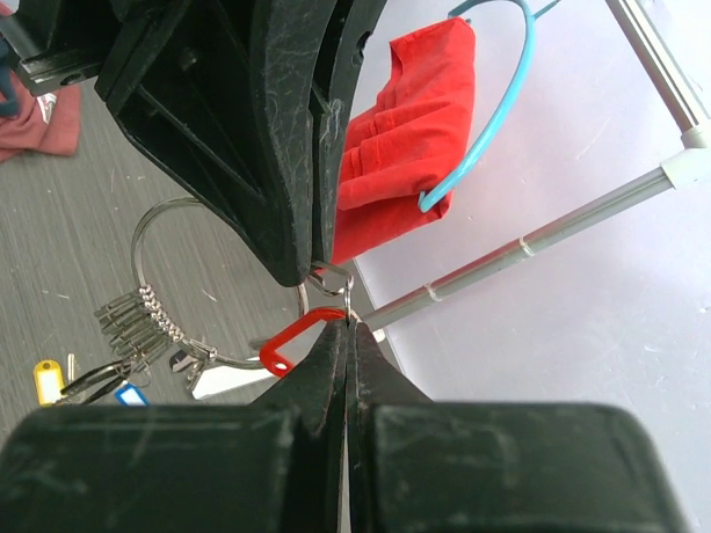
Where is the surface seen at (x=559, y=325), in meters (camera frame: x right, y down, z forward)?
(0.306, 0.088, 0.679)

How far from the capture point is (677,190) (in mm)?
578

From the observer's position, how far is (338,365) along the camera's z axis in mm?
101

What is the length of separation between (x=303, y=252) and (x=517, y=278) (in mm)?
625

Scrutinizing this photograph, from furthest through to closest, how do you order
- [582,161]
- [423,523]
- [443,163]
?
1. [582,161]
2. [443,163]
3. [423,523]

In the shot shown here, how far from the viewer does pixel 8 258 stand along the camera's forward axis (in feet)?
1.496

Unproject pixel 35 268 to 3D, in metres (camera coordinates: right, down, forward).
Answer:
(-0.335, 0.002, 0.470)

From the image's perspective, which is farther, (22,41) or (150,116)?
(150,116)

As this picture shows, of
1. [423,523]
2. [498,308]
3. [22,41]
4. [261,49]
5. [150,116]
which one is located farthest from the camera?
[498,308]

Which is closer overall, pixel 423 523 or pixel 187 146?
pixel 423 523

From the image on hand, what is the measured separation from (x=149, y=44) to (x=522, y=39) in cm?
70.5

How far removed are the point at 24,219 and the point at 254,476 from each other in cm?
57.3

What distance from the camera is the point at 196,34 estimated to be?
104mm

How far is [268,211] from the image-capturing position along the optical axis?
142mm

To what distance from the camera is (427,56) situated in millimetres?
565

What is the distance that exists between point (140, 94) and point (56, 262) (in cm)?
45.5

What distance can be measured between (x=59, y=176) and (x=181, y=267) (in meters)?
0.173

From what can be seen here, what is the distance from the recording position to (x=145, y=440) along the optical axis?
0.033m

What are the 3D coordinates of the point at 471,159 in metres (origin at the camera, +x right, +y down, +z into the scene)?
(0.095, -0.088, 0.374)

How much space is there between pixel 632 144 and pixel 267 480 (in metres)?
0.705

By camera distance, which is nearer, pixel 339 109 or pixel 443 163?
pixel 339 109

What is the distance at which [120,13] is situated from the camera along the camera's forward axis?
90 mm

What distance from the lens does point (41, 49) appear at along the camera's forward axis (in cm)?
11.1
